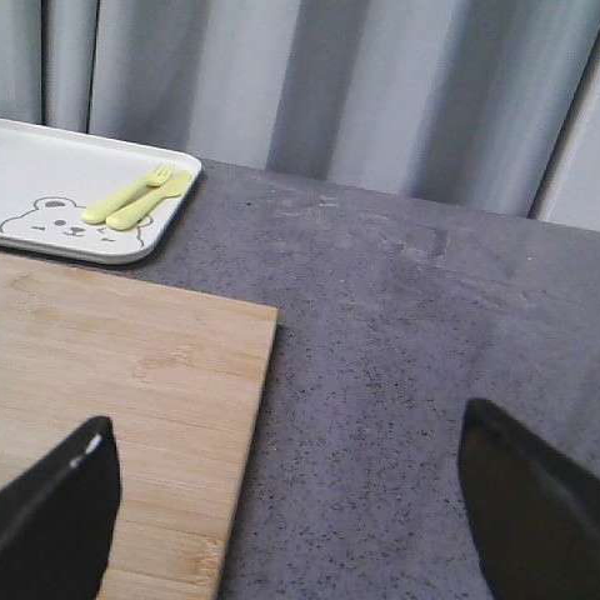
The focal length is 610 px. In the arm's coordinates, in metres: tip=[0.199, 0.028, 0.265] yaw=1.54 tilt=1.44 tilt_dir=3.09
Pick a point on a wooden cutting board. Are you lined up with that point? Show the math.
Wooden cutting board: at (9, 349)
Going straight down, the gripper lands: below the picture
Gap right in the picture ≈ -0.145 m
Gap up in the picture ≈ 0.208 m
Picture right, in the arm's axes = (cos(yaw), sin(yaw)) = (cos(1.54), sin(1.54)) = (0.031, 1.000)
Picture up, in the arm's axes = (-sin(yaw), cos(yaw)) = (-1.000, 0.031)
Move = gap right · picture right + gap up · picture up = -0.145 · (0.031, 1.000) + 0.208 · (-1.000, 0.031) = (-0.212, -0.139) m
New position = tip + move = (0.199, 0.028) + (-0.212, -0.139) = (-0.013, -0.111) m
Distance to move = √((-0.212)² + (-0.139)²) = 0.254 m
Lined up (within 0.02 m)? 0.254 ≥ 0.02, so no
